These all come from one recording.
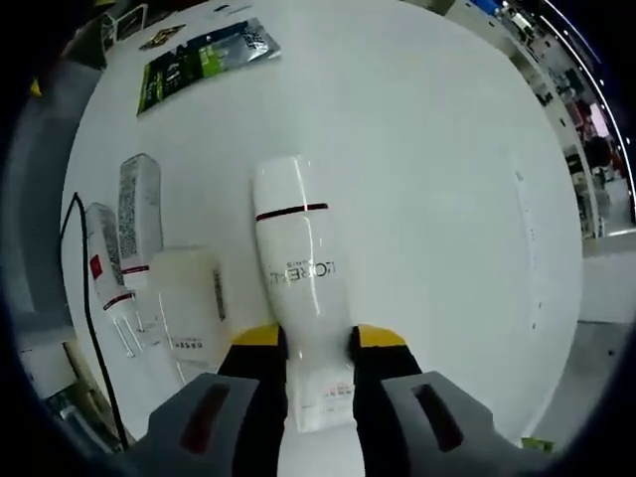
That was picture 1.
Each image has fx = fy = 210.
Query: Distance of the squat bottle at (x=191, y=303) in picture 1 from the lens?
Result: ~8.8 centimetres.
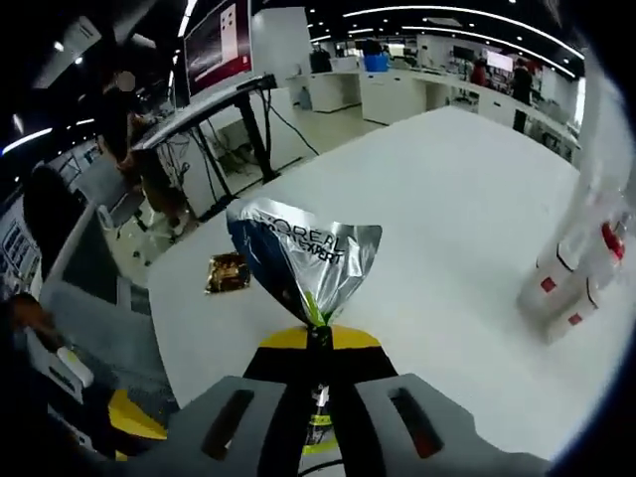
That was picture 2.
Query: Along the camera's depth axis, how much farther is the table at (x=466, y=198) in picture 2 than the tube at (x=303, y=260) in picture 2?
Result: ~15.4 centimetres.
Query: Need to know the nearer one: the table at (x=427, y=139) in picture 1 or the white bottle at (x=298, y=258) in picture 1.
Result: The white bottle.
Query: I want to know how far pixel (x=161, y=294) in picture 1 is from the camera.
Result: ~8.5 centimetres.
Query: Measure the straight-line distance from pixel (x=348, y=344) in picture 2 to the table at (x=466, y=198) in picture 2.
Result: ~29.6 centimetres.
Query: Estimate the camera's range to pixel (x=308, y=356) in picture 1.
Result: ~9.5 centimetres.
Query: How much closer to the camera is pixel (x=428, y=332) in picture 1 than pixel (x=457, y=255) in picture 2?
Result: 6.0 centimetres.
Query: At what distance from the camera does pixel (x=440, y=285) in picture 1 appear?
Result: ~14.7 centimetres.
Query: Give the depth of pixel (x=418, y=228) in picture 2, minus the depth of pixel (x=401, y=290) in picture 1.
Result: 9.8 centimetres.
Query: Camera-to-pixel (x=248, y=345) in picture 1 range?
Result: ~8.0 centimetres.
